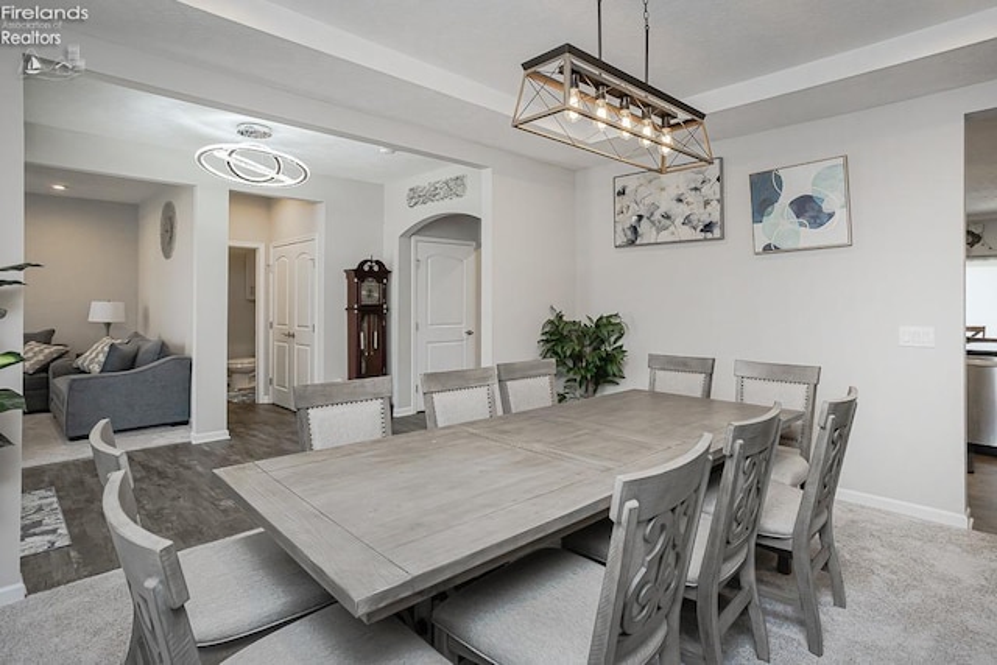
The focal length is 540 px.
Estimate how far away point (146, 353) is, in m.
5.596
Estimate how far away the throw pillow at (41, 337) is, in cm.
677.7
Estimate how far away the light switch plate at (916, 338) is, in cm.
327.3
